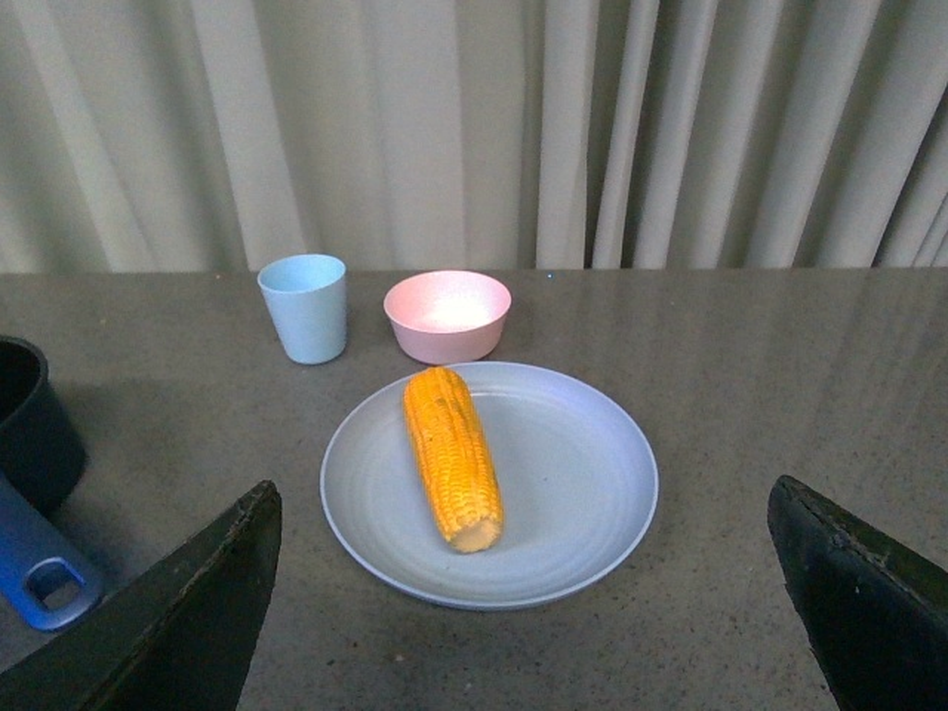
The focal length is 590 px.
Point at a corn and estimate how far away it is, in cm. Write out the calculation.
Location: (446, 433)
Edge pixels: (418, 469), (488, 450)
Size in the image = sqrt((488 - 418)^2 + (469 - 450)^2) = 73 px
True size ≈ 4.6 cm
Depth = focal length * true size / size in the image = 590 * 4.6 / 73 = 37.2 cm
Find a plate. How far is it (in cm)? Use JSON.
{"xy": [573, 462], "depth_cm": 42.3}
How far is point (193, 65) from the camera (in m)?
0.60
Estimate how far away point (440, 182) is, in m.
0.64
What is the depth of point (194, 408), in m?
0.49
